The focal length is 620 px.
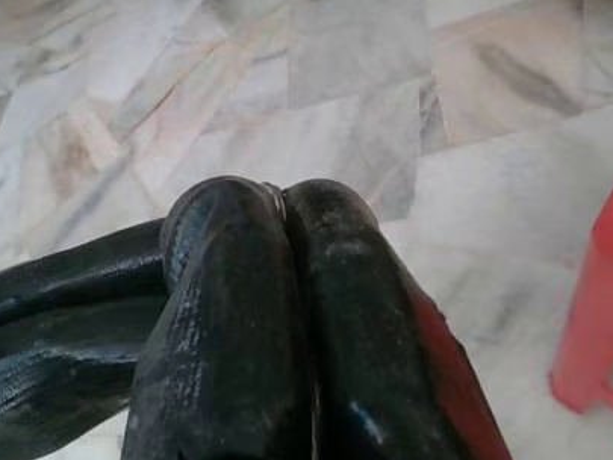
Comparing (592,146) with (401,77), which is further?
(401,77)

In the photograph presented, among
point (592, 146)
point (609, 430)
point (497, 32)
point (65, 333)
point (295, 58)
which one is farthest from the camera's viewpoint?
point (295, 58)

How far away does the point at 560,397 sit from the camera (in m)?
0.845

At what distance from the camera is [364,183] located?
1.149m

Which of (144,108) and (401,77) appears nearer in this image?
(401,77)

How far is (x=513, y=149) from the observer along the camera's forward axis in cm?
106.7

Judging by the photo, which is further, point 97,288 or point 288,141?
point 288,141

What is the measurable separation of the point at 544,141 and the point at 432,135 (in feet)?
0.635

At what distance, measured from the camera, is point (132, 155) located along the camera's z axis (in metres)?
1.457

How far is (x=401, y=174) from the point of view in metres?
1.126

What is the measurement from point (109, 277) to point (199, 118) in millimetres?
1364

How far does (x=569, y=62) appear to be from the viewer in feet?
3.643

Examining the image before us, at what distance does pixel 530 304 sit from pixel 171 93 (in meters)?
1.000

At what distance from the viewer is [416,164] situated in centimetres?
112.7

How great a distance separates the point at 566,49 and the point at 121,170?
0.998 metres

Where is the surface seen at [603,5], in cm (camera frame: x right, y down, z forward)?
(55.4, -42.2, 114.5)

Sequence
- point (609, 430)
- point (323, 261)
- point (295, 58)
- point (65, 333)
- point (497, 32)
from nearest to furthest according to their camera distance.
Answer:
point (323, 261), point (65, 333), point (609, 430), point (497, 32), point (295, 58)

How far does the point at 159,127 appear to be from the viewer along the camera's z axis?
146.5 cm

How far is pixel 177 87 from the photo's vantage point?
59.66 inches

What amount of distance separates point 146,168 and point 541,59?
0.878 m

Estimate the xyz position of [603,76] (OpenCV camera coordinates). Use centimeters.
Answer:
(51.3, -26.8, 107.2)

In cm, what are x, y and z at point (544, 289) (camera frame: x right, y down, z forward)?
(34.9, 8.6, 93.7)

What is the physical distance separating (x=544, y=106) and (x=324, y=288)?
3.680 ft
